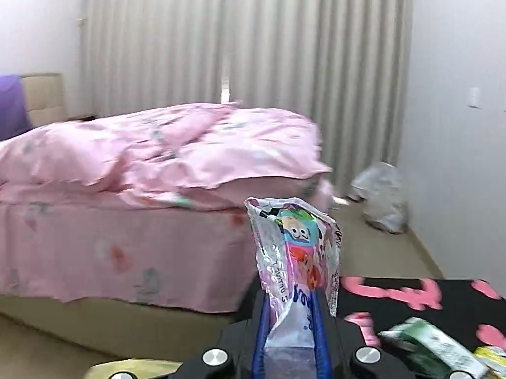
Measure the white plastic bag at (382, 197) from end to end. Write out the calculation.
Real size ≈ 47.8 cm
Opposite edges: (364, 171), (405, 228)
Apparent size = sqrt((405 - 364)^2 + (228 - 171)^2) = 70 px
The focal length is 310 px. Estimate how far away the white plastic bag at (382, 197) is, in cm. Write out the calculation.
Distance from the camera = focal length * real size / apparent size = 310 * 47.8 / 70 = 211.7 cm
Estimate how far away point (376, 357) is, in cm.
7.6
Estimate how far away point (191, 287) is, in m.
0.673
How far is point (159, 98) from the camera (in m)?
2.199
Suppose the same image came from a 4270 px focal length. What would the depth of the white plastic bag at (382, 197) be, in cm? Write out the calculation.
Distance from the camera = focal length * real size / apparent size = 4270 * 47.8 / 70 = 2915.8 cm
